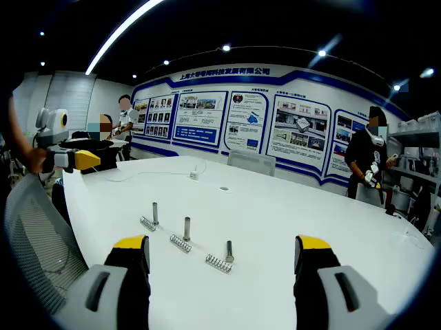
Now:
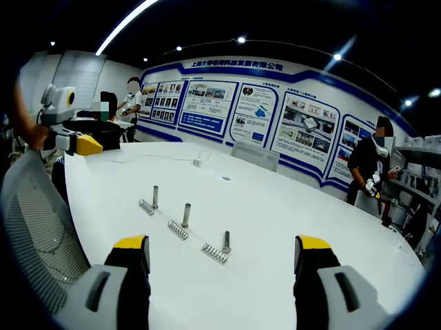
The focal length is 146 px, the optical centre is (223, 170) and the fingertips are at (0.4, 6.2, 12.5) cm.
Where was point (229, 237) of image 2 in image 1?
[231, 246]
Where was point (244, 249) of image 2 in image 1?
[247, 255]
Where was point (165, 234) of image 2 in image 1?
[168, 248]
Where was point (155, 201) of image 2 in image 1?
[155, 218]
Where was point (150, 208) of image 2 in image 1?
[151, 224]
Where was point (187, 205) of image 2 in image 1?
[187, 218]
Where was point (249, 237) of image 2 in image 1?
[250, 244]
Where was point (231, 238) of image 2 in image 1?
[233, 247]
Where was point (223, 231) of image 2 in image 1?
[225, 241]
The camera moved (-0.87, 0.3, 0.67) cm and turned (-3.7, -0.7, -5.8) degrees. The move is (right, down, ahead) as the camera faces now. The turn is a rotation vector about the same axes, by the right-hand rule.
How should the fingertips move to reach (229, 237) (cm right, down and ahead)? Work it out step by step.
In image 1: (231, 246)
Lens distortion: small
With the camera's turn undone = (231, 246) rotated by (3.7, 0.7, 5.8) degrees = (225, 235)
Parallax in x = 225 - 229 = -4 px, too small to triangulate
Depth ≈ 29.6 cm
Right of the camera ≈ 1.5 cm
Down from the camera ≈ 14.8 cm
From the fingertips = (right, down, depth) - fingertips = (1.5, 14.8, 29.6) - (0.4, 6.2, 12.5) = (1.1, 8.6, 17.1) cm
Would the fingertips close on that exact spot? no
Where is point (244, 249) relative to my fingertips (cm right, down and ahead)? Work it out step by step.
In image 1: (247, 255)
Lens distortion: too large to triangulate
Depth ≈ 27.0 cm
Right of the camera ≈ 4.6 cm
Down from the camera ≈ 16.5 cm
From the fingertips = (right, down, depth) - fingertips = (4.6, 16.5, 27.0) - (0.4, 6.2, 12.5) = (4.2, 10.3, 14.5) cm
Would the fingertips close on that exact spot? no
